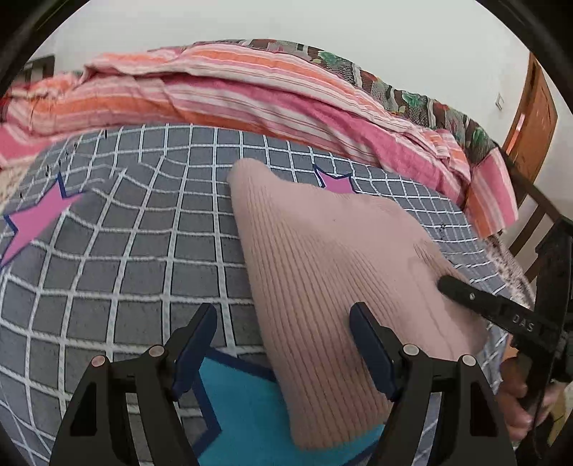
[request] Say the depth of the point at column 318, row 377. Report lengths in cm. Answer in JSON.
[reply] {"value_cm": 9.9}
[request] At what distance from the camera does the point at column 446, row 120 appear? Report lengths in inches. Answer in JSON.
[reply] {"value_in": 17.4}
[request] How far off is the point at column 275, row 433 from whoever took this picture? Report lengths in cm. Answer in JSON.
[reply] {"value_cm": 9.6}
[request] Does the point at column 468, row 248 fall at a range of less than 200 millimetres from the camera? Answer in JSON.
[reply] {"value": false}
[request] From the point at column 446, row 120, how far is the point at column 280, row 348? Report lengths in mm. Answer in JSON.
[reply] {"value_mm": 741}
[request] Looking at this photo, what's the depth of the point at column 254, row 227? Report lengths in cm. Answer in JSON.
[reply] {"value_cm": 17.1}
